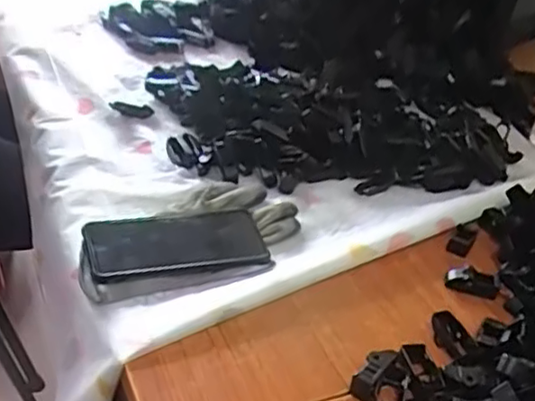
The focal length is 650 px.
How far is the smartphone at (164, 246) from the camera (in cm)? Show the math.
Edges: (84, 254), (262, 237)
Real span parallel to the image plane ≈ 16.6 cm
Span in the image = √((262 - 84)² + (254 - 237)²) = 179 px
Distance = focal length × real span / span in the image = 650 × 16.6 / 179 = 60.3 cm
